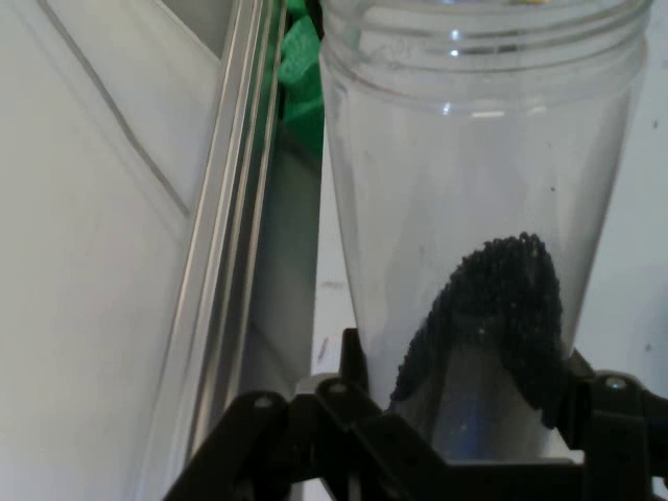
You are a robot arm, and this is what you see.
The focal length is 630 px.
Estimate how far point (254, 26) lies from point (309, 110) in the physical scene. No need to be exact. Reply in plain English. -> Straight-line distance, point (309, 110) to point (254, 26): 0.14 m.
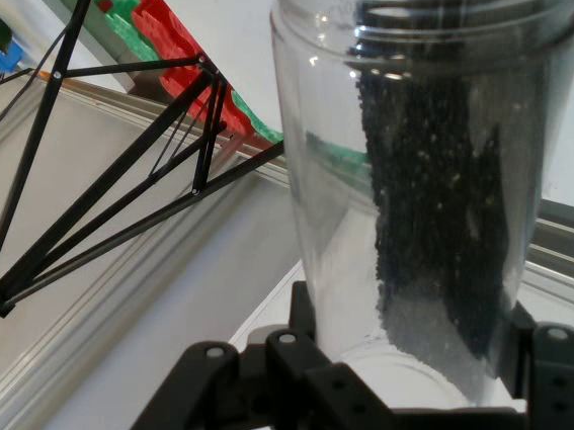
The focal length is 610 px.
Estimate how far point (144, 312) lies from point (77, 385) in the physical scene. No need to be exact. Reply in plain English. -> Straight-line distance, point (77, 385) to point (144, 312): 0.16 m.
